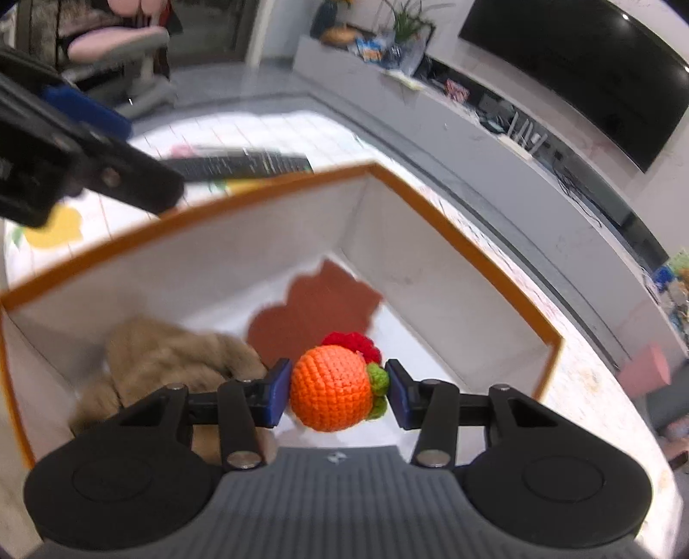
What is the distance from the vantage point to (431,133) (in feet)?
4.984

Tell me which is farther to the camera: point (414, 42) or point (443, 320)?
point (414, 42)

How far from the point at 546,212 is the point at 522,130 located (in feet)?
1.493

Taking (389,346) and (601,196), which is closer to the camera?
(389,346)

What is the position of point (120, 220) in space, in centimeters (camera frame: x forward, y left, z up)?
(28.4, 23.3, 7.6)

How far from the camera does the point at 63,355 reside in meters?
0.141

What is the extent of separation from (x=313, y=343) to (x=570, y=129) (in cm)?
173.5

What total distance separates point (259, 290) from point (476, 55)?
1.852 m

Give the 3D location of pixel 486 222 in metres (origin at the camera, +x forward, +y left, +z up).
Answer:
(1.341, -0.672, 0.315)

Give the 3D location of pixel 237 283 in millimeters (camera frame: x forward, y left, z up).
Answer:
(239, 76, 6)

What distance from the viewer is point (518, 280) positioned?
0.422m

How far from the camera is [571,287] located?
128.2cm

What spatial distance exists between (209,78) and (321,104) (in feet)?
2.452

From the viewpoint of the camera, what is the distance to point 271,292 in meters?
0.276

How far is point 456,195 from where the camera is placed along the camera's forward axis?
1.396 meters

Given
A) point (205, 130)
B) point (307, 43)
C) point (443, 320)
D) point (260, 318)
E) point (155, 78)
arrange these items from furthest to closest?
point (307, 43) → point (155, 78) → point (205, 130) → point (443, 320) → point (260, 318)

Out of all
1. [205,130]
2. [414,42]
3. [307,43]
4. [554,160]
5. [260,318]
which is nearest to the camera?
[260,318]

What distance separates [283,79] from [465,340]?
212.7cm

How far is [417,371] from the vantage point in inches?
10.87

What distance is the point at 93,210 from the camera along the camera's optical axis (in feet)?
0.922

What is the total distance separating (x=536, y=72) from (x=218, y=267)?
5.620 ft

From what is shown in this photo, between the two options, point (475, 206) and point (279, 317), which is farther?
point (475, 206)

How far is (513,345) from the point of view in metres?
0.226
